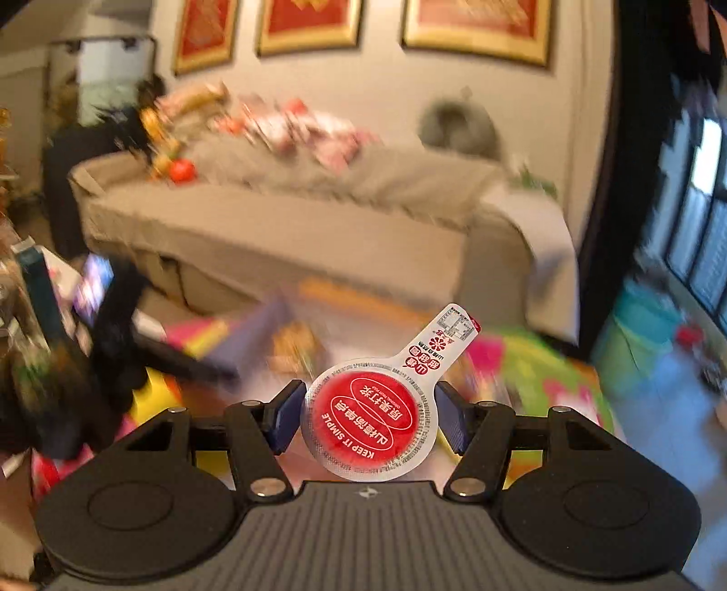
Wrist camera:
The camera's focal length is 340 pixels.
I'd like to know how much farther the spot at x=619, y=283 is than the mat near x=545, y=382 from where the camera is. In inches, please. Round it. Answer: 24 inches.
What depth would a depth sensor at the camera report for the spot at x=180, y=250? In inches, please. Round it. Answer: 45 inches.
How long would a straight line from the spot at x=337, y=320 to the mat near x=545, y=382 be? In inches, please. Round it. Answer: 12 inches.
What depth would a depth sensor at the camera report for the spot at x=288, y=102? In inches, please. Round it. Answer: 62 inches.
